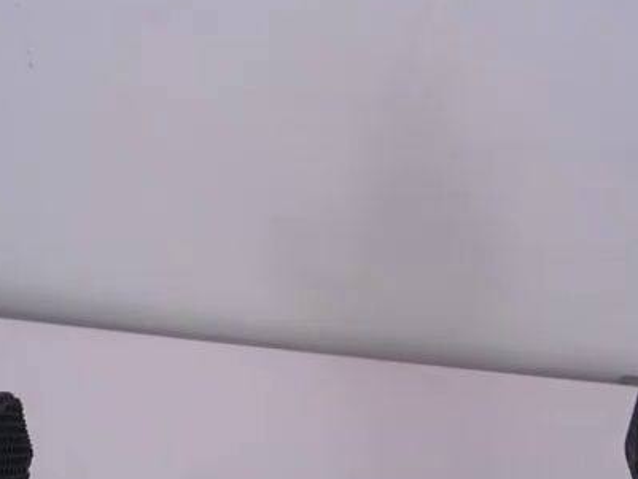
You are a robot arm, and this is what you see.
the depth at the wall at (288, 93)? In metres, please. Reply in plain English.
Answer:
The distance from the camera to the wall at (288, 93) is 0.339 metres.
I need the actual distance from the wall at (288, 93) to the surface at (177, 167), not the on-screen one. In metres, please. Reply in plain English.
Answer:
The distance of the wall at (288, 93) from the surface at (177, 167) is about 0.087 metres.
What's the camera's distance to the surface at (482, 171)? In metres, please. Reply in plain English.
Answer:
Looking through the camera, the surface at (482, 171) is about 0.372 metres away.
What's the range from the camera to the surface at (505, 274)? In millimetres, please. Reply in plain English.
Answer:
Relative to the camera, the surface at (505, 274) sits at a depth of 432 millimetres.
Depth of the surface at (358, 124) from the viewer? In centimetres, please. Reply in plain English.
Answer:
The z-distance from the camera to the surface at (358, 124) is 35.2 centimetres.
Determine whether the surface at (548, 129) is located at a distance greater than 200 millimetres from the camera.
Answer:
yes
